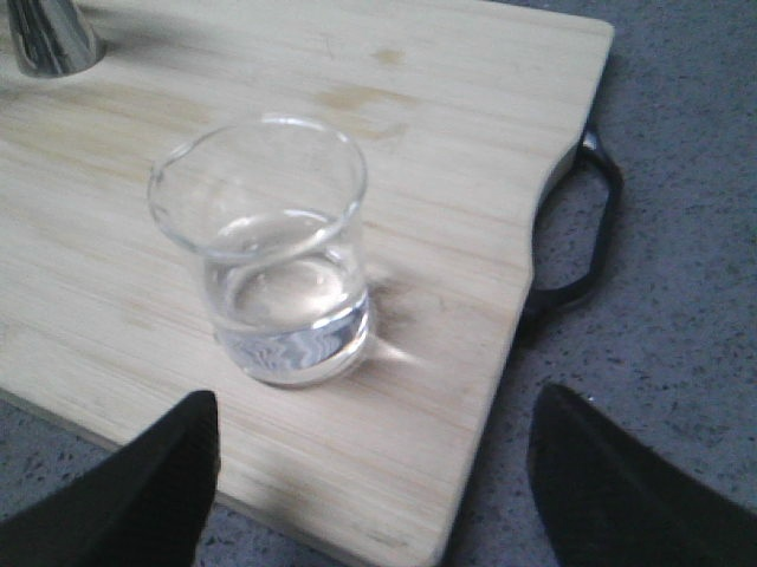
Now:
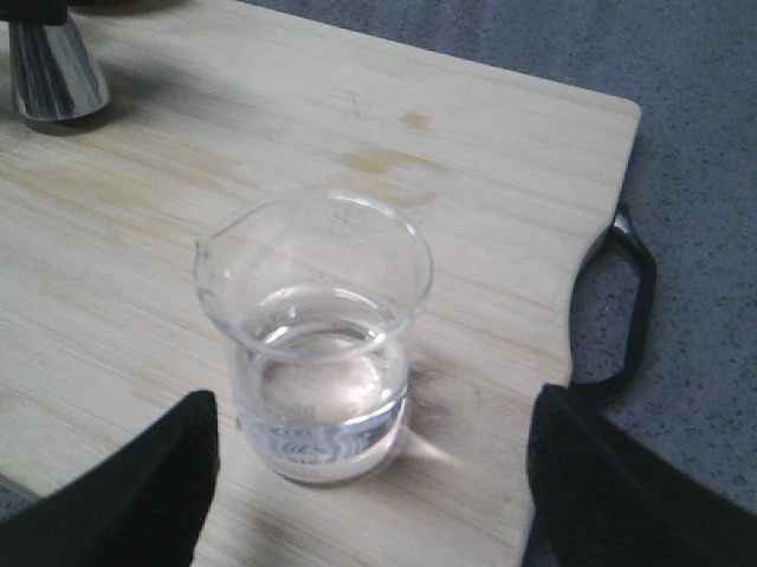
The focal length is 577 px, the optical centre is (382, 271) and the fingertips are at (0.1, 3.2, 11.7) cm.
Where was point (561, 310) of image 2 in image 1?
[524, 224]
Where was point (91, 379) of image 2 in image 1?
[84, 309]
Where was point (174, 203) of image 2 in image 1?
[155, 150]
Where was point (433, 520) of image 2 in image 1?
[397, 411]
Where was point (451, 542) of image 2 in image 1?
[413, 429]
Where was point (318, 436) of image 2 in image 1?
[284, 337]
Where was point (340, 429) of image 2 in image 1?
[302, 330]
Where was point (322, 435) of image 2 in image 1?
[287, 336]
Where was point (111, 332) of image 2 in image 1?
[101, 267]
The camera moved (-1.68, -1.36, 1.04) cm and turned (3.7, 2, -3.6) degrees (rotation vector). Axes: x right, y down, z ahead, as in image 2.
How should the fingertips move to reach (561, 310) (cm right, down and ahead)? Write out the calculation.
Same point in image 1: (524, 224)
Lens distortion: small
Without the rotation = (524, 224) rotated by (-3.7, -2, 3.6) degrees = (504, 270)
Parallax in x = 504 − 561 = -57 px
Pixels from centre = 504 − 382 = 122 px
Depth = (focal length × move right − pixels from centre × move ahead) ÷ parallax = (577 × (-1.68) − 122 × 1.04) ÷ (-57) = (-969.36 − 126.88) ÷ (-57) = -1096.24 ÷ (-57) = 19.2 cm
Right of the camera = (x − centre x) × depth ÷ focal length = (561 − 382) × 19.2 ÷ 577 = 6.0 cm
Down from the camera = (y − centre y) × depth ÷ focal length = (310 − 271) × 19.2 ÷ 577 = 1.3 cm
Offset = (right, down, depth) − fingertips = (6.0, 1.3, 19.2) − (0.1, 3.2, 11.7) = (5.9, -1.9, 7.5) cm
Between the fingers? no
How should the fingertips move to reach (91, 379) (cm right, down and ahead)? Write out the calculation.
Same point in image 1: (84, 309)
Lens distortion: small
Without the rotation = (84, 309) rotated by (-3.7, -2, 3.6) degrees = (53, 328)
Parallax in y = 328 − 379 = -51 px
Pixels from centre = 328 − 271 = 57 px
Depth = (focal length × move down − pixels from centre × move ahead) ÷ parallax = (577 × (-1.36) − 57 × 1.04) ÷ (-51) = (-784.72 − 59.28) ÷ (-51) = -844 ÷ (-51) = 16.5 cm
Right of the camera = (x − centre x) × depth ÷ focal length = (91 − 382) × 16.5 ÷ 577 = -8.3 cm
Down from the camera = (y − centre y) × depth ÷ focal length = (379 − 271) × 16.5 ÷ 577 = 3.1 cm
Offset = (right, down, depth) − fingertips = (-8.3, 3.1, 16.5) − (0.1, 3.2, 11.7) = (-8.4, -0.1, 4.8) cm
Between the fingers? no
